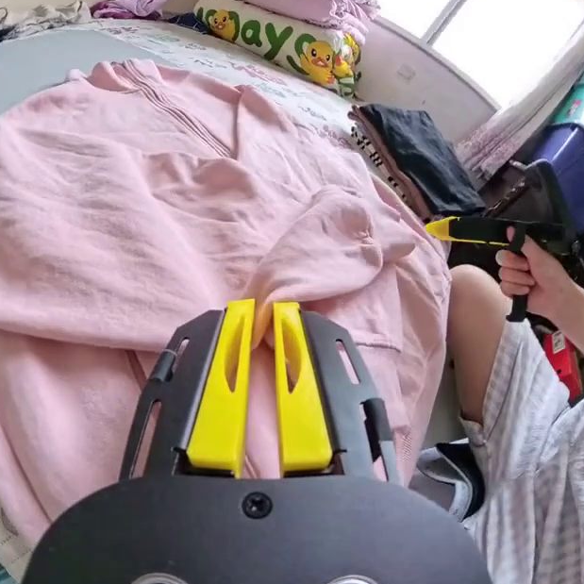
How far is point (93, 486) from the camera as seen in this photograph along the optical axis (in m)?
0.09

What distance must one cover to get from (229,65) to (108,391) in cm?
101.9

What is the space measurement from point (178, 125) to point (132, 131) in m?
0.07

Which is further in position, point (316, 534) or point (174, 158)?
point (174, 158)

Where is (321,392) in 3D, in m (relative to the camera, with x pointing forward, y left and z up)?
(0.078, -0.009, -0.031)

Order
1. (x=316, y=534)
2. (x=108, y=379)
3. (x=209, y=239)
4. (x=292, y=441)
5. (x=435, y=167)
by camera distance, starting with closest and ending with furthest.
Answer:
(x=316, y=534)
(x=292, y=441)
(x=108, y=379)
(x=209, y=239)
(x=435, y=167)

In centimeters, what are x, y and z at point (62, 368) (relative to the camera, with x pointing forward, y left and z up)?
(11.2, 13.1, -4.4)

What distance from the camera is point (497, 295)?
1.533ft

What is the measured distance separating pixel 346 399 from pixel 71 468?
0.460 feet

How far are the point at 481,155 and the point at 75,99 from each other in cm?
172.4

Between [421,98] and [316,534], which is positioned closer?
[316,534]

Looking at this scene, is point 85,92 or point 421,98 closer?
point 85,92

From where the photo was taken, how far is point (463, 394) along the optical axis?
44.2 centimetres

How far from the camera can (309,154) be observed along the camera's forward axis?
0.41 m

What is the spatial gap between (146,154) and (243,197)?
0.409 feet

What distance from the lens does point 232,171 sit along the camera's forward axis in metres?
0.27

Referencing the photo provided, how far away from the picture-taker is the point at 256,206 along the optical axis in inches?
10.52

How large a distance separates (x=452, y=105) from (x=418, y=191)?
1.29m

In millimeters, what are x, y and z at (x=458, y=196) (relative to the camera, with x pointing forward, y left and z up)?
(633, -466, 261)

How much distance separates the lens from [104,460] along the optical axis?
10.0 centimetres

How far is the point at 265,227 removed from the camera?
0.26 meters

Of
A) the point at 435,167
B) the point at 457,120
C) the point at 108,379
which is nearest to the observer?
the point at 108,379

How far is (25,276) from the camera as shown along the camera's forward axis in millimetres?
119
